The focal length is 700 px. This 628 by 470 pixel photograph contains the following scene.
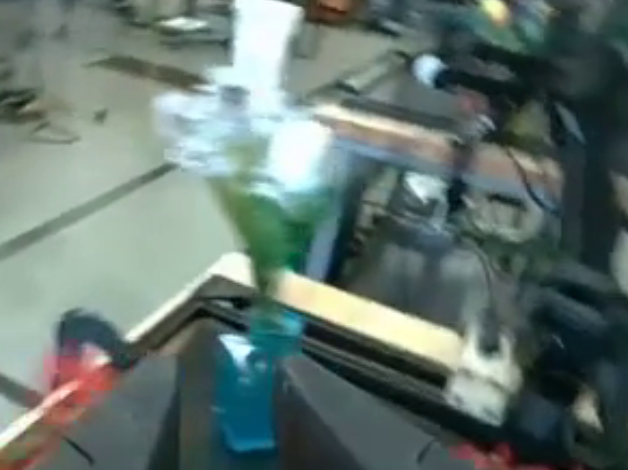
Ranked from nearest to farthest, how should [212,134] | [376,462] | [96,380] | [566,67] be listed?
[376,462] → [212,134] → [96,380] → [566,67]

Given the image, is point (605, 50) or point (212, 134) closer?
point (212, 134)

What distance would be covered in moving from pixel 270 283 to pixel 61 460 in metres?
0.48

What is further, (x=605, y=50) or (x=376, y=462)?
(x=605, y=50)

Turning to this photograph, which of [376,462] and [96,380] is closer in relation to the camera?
[376,462]

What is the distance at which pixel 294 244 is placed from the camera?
0.51 m

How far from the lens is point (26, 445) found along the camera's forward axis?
0.54 m

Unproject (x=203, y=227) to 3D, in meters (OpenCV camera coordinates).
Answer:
(-0.485, -0.033, 3.037)

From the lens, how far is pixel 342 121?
5.866 feet

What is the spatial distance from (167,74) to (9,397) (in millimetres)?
3503

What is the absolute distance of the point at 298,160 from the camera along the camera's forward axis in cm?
46.1

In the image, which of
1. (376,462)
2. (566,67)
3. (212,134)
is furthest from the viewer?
(566,67)

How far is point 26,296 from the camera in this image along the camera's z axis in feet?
7.52

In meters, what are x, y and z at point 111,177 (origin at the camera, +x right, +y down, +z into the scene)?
(-0.982, -0.280, 3.296)

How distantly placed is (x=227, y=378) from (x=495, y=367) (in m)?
0.33

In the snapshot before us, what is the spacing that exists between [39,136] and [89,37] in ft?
6.40

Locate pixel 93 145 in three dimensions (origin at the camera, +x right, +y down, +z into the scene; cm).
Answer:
(-116.8, -48.1, 360.5)

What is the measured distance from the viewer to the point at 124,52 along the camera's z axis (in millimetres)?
5145

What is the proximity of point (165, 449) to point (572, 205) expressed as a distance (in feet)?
2.30

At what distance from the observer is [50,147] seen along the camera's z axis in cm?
346.6

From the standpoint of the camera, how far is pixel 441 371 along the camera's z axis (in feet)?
2.56

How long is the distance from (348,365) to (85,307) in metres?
1.77

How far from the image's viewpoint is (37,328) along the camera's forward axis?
2.15 meters
